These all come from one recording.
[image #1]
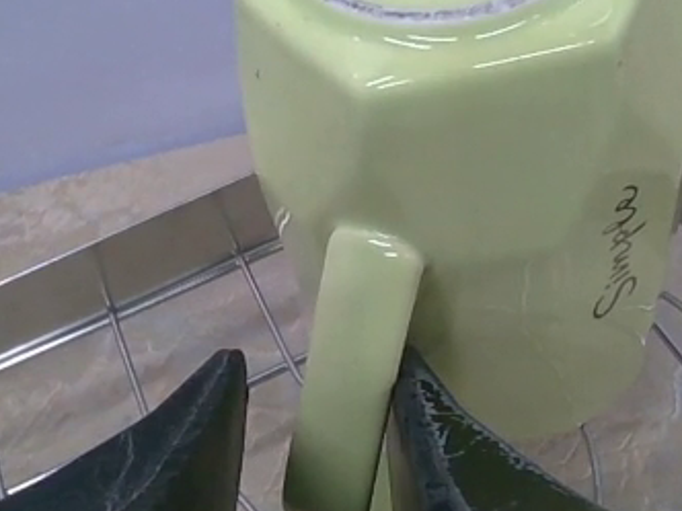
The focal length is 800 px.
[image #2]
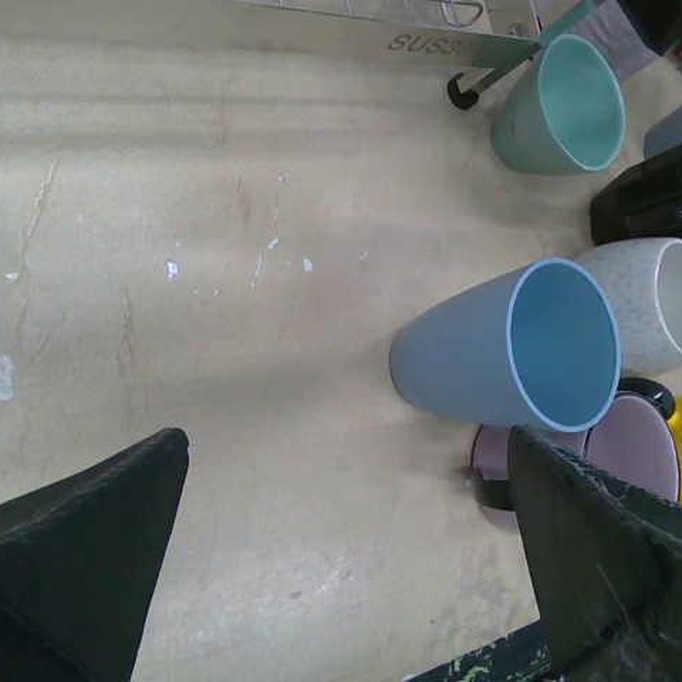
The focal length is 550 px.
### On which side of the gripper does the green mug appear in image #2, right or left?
Right.

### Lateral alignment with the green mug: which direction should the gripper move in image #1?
Right.

